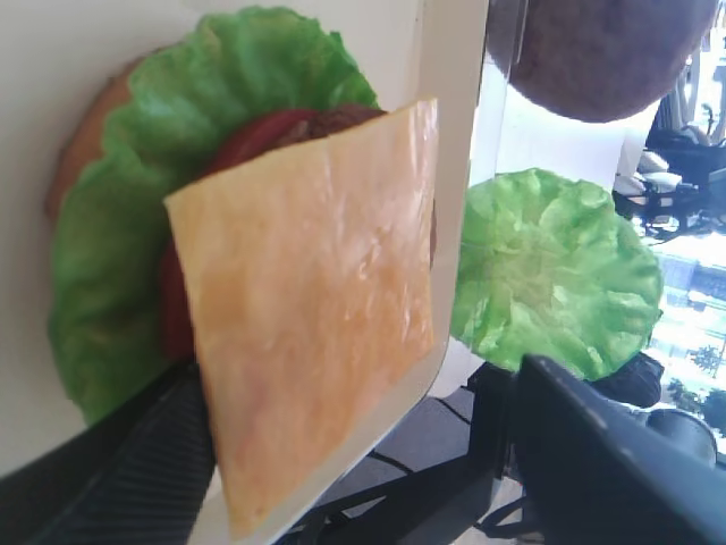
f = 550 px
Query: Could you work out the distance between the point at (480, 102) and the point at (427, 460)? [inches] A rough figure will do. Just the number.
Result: 15
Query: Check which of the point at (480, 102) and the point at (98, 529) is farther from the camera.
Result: point at (480, 102)
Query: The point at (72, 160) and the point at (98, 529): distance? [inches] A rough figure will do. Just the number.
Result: 3
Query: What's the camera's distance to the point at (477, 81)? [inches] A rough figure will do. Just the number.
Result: 9
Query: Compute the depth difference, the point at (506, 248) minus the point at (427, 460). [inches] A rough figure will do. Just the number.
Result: -9
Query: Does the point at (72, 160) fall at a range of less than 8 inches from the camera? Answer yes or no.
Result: Yes.
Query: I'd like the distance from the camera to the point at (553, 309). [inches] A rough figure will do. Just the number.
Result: 12
